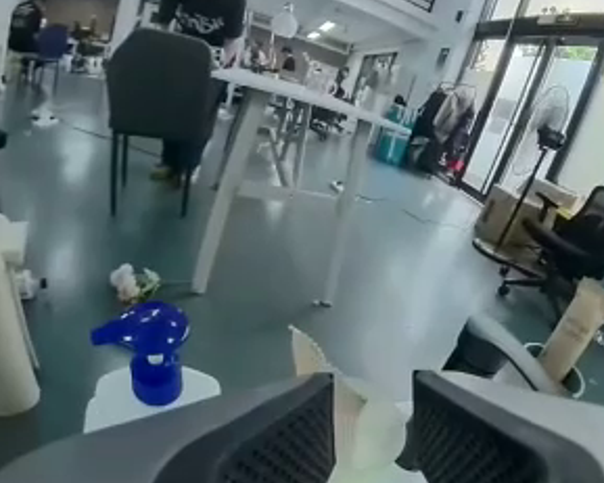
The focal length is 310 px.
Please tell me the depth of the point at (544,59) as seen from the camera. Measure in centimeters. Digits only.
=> 270
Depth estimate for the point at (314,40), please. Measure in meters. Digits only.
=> 6.83
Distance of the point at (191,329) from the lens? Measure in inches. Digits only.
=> 38
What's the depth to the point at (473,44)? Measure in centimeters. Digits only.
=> 396
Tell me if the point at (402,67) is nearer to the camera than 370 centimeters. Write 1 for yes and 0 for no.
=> 0
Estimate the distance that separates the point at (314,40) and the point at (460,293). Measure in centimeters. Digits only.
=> 739
